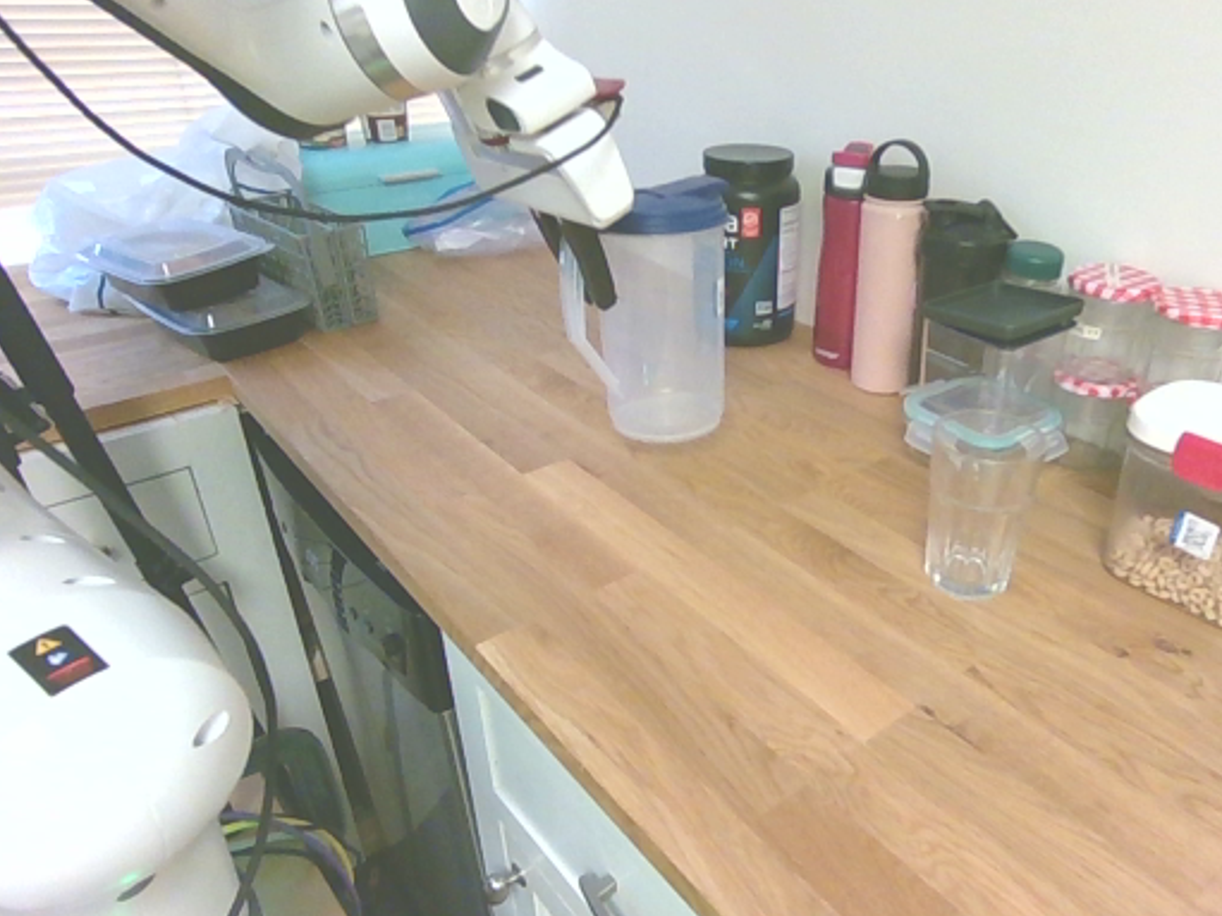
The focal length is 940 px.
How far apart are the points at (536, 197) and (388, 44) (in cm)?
19.0
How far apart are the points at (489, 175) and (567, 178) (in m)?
0.154
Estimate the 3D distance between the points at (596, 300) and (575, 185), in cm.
15.1
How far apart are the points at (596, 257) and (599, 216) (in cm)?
10.4
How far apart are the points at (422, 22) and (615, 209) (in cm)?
17.9
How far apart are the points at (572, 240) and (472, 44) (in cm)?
19.9
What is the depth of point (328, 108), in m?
0.585
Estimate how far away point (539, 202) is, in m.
0.726
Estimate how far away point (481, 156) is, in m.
0.763
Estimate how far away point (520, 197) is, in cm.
74.9
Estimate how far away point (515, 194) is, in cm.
75.4
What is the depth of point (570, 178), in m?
0.649
